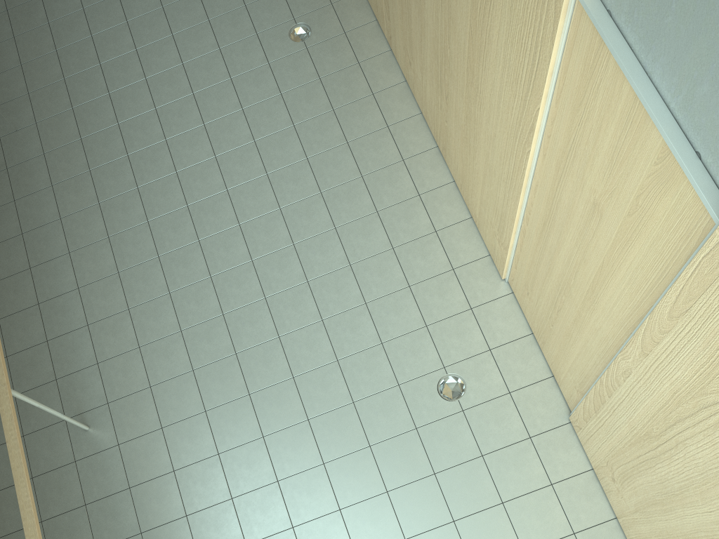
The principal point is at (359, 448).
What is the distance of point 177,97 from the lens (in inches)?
187

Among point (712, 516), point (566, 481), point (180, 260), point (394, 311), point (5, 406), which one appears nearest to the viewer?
point (712, 516)

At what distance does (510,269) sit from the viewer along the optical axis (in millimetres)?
3897

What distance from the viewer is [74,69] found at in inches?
195

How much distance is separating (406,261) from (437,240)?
0.26m

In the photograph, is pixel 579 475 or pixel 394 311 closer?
pixel 579 475

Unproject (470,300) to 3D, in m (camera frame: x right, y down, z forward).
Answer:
(0.75, -1.00, 4.04)

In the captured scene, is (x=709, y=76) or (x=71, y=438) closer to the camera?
(x=709, y=76)

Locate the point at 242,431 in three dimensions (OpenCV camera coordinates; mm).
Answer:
(-787, -108, 4016)

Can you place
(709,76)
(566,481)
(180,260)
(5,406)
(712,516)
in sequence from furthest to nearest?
(180,260) → (566,481) → (5,406) → (712,516) → (709,76)

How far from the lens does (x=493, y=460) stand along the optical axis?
148 inches

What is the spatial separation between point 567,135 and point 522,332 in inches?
60.6

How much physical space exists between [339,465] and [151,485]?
4.20ft

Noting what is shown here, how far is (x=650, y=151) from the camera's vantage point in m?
2.03

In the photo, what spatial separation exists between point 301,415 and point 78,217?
2440mm

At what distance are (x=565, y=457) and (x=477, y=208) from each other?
5.75 feet

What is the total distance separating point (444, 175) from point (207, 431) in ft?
8.16

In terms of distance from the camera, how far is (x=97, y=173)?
15.3 feet

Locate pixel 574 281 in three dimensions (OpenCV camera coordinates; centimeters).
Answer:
(108, -84, 300)

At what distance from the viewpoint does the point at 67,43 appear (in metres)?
5.02

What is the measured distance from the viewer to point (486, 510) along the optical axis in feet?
12.1

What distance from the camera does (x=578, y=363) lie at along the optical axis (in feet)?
11.0

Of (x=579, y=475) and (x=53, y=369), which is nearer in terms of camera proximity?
(x=579, y=475)
